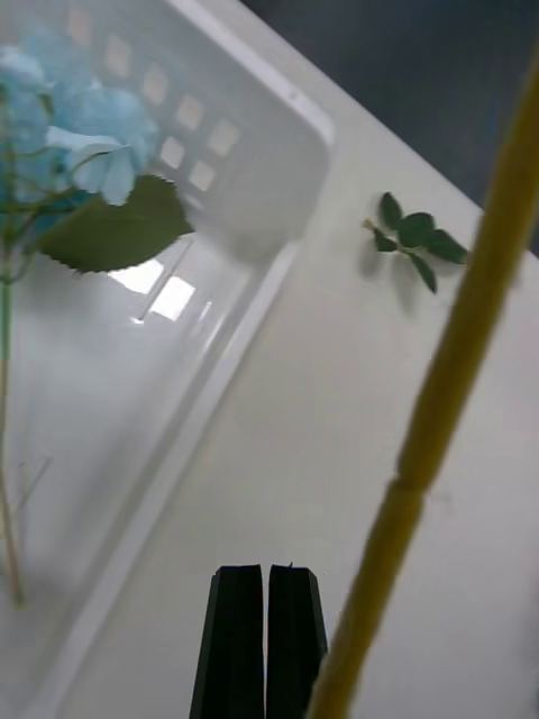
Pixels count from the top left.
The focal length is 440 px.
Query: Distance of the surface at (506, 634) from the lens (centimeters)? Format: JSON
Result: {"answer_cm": 40.1}
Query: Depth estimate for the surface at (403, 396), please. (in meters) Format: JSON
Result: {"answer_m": 0.401}
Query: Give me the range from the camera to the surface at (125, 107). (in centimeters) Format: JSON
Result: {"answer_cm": 21.4}
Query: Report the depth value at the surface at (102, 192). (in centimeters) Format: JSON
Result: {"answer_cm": 22.3}
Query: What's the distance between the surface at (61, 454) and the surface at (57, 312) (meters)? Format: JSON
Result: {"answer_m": 0.090}
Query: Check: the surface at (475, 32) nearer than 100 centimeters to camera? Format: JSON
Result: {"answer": false}
